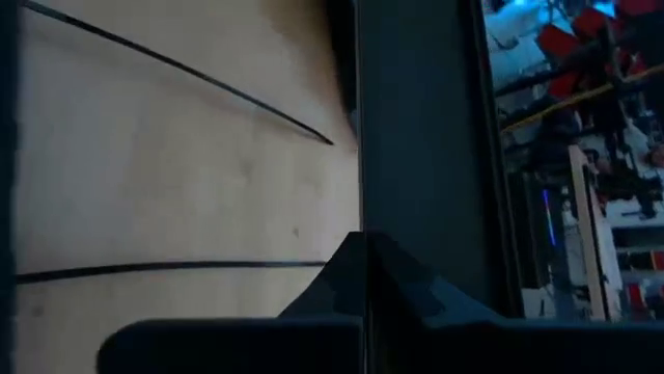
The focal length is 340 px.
the point at (77,84) range from camera (millimeters) = 206
Euclidean distance the point at (455,85) to the point at (407,32) (millimeters) = 29
measured depth of the point at (136,54) (millimeters) = 235
depth of the point at (407,32) (millimeters) = 132
the point at (76,269) camera distance (millimeters) = 192
the point at (7,83) distance from the point at (76,269) (millimeters) = 109
distance camera to the point at (7,83) (millimeters) = 183
